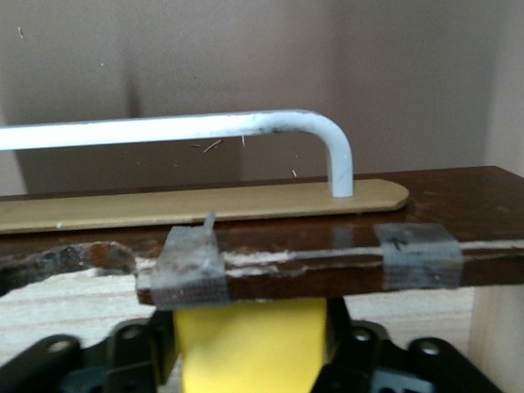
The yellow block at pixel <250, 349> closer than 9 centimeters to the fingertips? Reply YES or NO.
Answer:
YES
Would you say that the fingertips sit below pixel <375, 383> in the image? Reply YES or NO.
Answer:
NO
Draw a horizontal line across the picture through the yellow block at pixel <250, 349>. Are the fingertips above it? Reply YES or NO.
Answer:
YES
